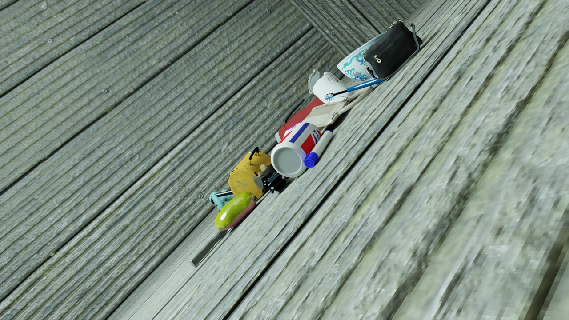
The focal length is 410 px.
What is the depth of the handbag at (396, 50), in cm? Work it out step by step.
Opposite edges: (414, 26), (369, 72)
True size parallel to the image plane ≈ 13.2 cm
Size in the image = √((414 - 369)² + (72 - 26)²) = 64 px
Distance = focal length · true size / size in the image = 410 · 13.2 / 64 = 84.6 cm
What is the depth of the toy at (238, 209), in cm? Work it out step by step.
Opposite edges: (216, 228), (252, 193)
True size parallel to the image plane ≈ 11.4 cm
Size in the image = √((252 - 216)² + (228 - 193)²) = 50 px
Distance = focal length · true size / size in the image = 410 · 11.4 / 50 = 93.5 cm
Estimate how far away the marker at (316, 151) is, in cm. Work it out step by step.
Opposite edges: (331, 130), (306, 167)
True size parallel to the image plane ≈ 8.3 cm
Size in the image = √((331 - 306)² + (167 - 130)²) = 45 px
Distance = focal length · true size / size in the image = 410 · 8.3 / 45 = 75.6 cm
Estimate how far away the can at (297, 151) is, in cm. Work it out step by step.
Opposite edges: (307, 122), (283, 176)
True size parallel to the image plane ≈ 11.4 cm
Size in the image = √((307 - 283)² + (176 - 122)²) = 59 px
Distance = focal length · true size / size in the image = 410 · 11.4 / 59 = 79.2 cm
